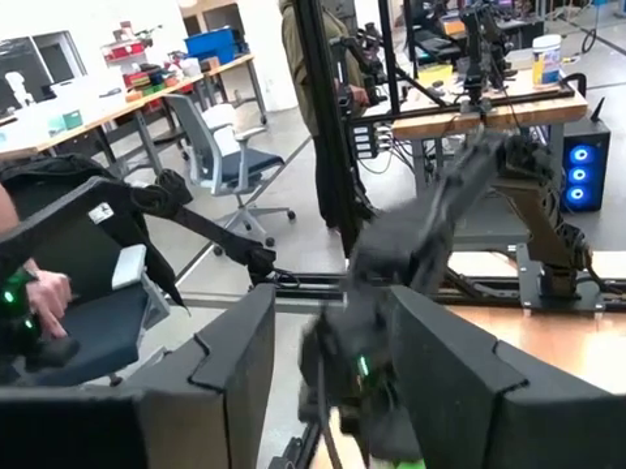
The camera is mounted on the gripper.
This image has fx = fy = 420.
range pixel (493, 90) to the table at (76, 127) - 290 cm.
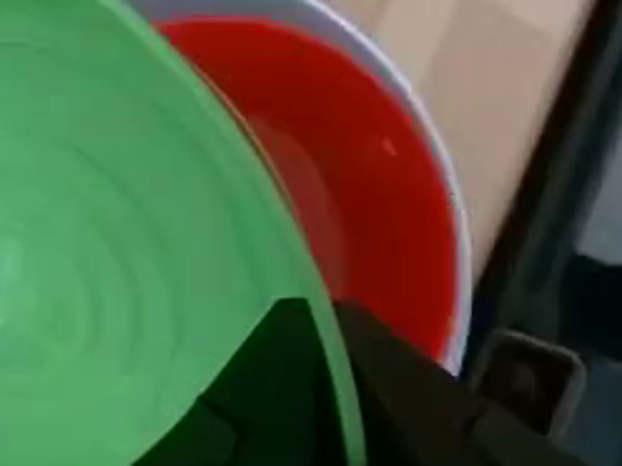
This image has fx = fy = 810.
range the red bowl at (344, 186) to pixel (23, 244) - 12 cm.
